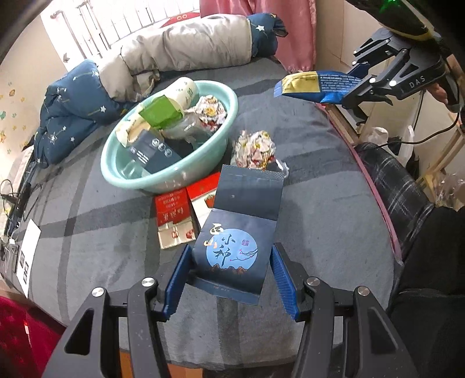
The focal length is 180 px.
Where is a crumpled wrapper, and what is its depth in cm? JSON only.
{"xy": [254, 149], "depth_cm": 24.6}
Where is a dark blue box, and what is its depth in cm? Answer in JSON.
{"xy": [234, 247], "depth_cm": 11.4}
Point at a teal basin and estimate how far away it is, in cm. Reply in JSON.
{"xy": [232, 98], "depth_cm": 25.4}
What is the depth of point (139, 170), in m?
0.282
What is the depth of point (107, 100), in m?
0.441
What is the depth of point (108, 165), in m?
0.262
